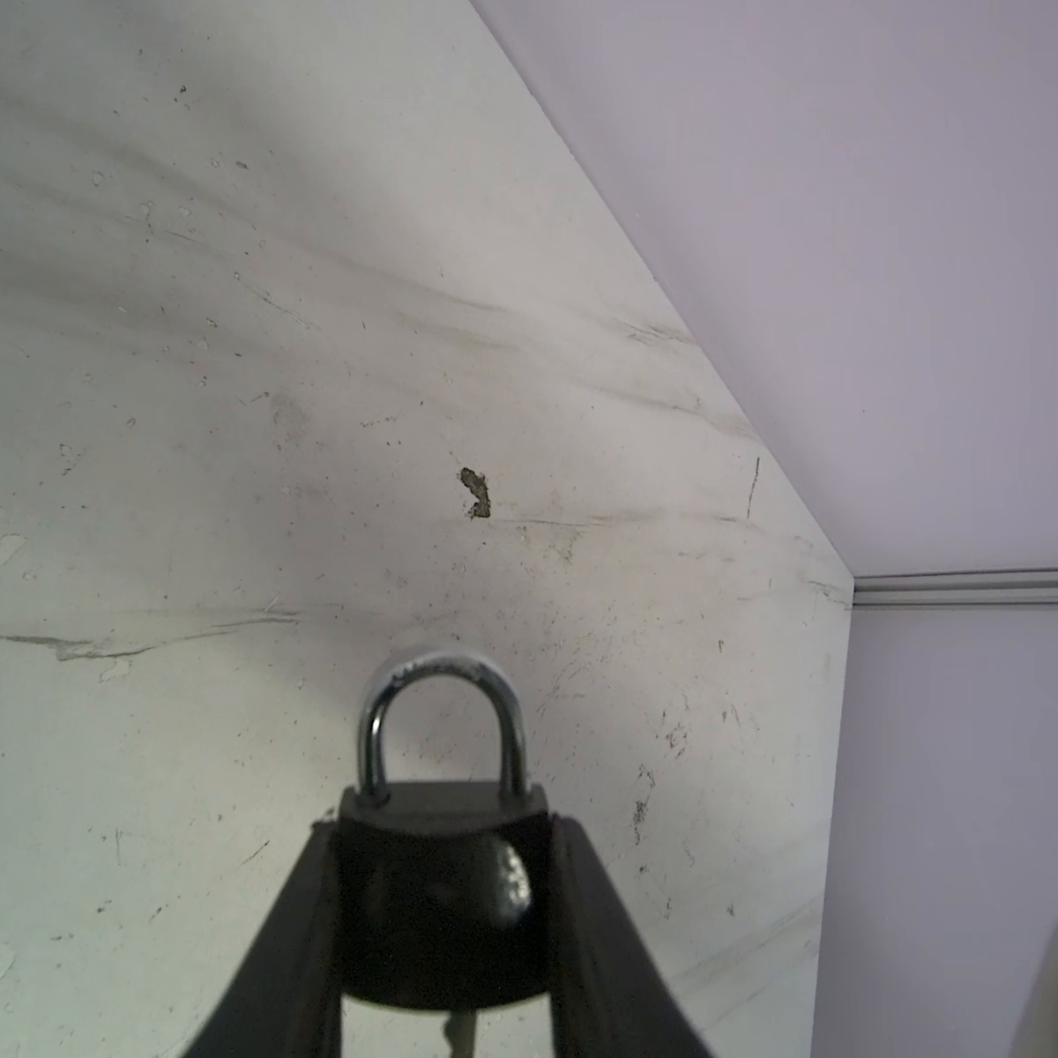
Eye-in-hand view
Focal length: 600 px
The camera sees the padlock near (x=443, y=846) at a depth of 8.4 centimetres.
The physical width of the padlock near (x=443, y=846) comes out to 3.1 centimetres.
